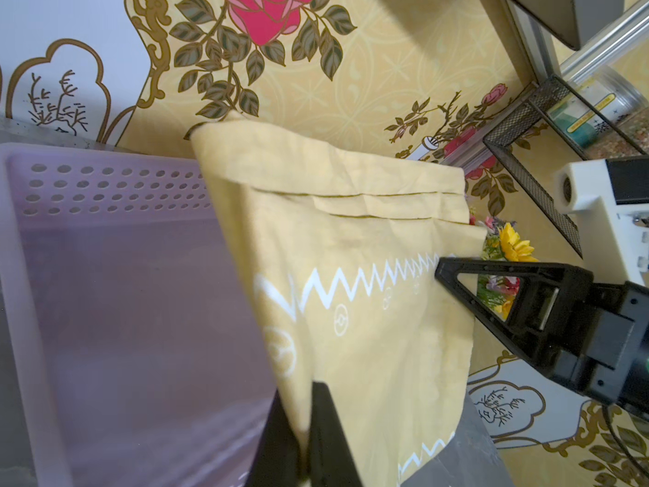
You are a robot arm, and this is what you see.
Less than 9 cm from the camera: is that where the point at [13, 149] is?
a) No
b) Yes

a)

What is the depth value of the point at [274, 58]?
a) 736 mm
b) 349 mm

b)

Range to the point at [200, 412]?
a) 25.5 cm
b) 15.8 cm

a)

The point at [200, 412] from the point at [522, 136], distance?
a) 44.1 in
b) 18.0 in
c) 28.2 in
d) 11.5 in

c)

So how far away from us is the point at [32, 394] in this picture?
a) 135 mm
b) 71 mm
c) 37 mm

a)

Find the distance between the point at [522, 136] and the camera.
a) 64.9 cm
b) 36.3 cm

a)

